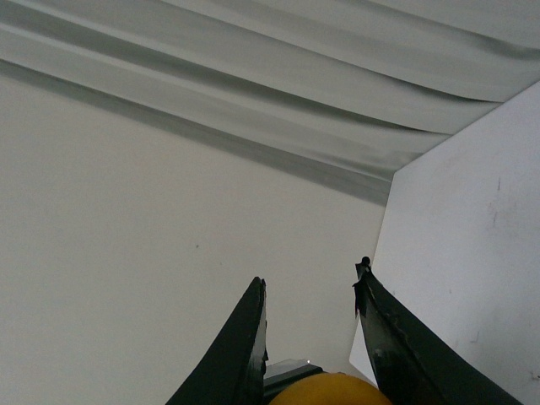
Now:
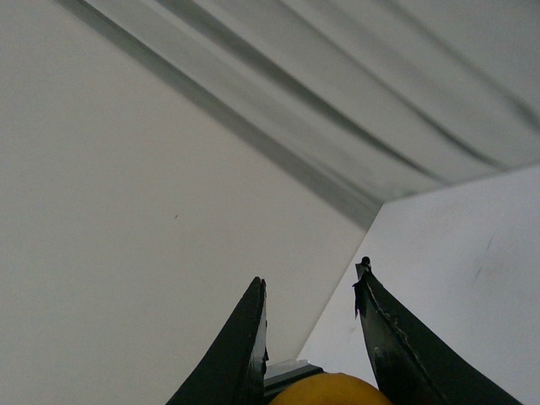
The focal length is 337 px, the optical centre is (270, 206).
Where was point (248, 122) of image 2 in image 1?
[239, 135]
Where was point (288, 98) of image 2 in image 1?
[263, 101]
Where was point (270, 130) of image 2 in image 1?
[261, 136]
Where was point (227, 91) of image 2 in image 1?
[209, 112]
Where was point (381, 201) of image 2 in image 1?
[391, 171]
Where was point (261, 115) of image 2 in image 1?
[248, 124]
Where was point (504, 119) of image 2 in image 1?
[474, 56]
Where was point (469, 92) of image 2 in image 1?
[427, 41]
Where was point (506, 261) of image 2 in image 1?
[520, 199]
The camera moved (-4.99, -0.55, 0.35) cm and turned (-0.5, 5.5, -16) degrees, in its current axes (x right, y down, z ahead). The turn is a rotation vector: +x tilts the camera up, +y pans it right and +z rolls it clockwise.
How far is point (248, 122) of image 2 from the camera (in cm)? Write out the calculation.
In image 1: (239, 135)
Lens distortion: small
With the camera's turn undone = (239, 135) rotated by (0.5, -5.5, 16) degrees = (228, 121)
Disparity in x = 228 - 248 = -20 px
Pixels from centre = 228 - 270 = -42 px
Depth = (focal length * move right - pixels from centre * move ahead) / disparity = (337 * (-4.99) - (-42) * 0.35) / (-20) = (-1681.63 - (-14.7)) / (-20) = -1666.93 / (-20) = 83.3 cm
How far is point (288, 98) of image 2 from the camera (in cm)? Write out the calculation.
In image 1: (263, 101)
Lens distortion: small
With the camera's turn undone = (263, 101) rotated by (0.5, -5.5, 16) degrees = (261, 95)
Disparity in x = 261 - 288 = -27 px
Pixels from centre = 261 - 270 = -9 px
Depth = (focal length * move right - pixels from centre * move ahead) / disparity = (337 * (-4.99) - (-9) * 0.35) / (-27) = (-1681.63 - (-3.15)) / (-27) = -1678.48 / (-27) = 62.2 cm
